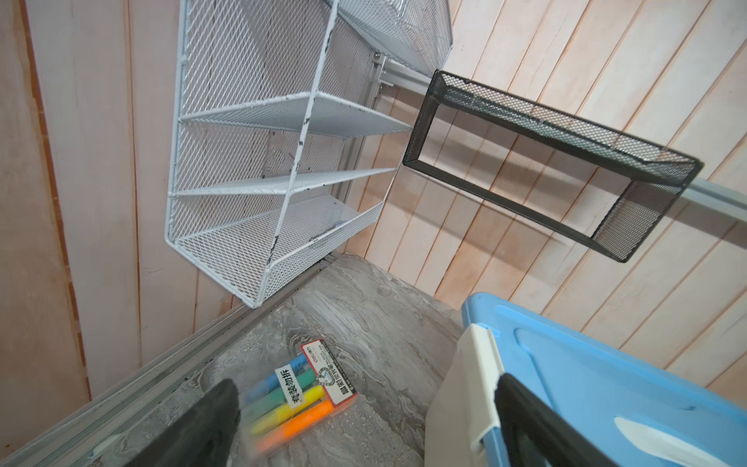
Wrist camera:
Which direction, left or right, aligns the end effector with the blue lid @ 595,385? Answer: The answer is right.
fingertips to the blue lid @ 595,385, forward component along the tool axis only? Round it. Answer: 9 cm ahead.
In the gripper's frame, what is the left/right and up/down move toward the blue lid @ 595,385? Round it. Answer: Move the gripper 21 cm to the right and 13 cm down.
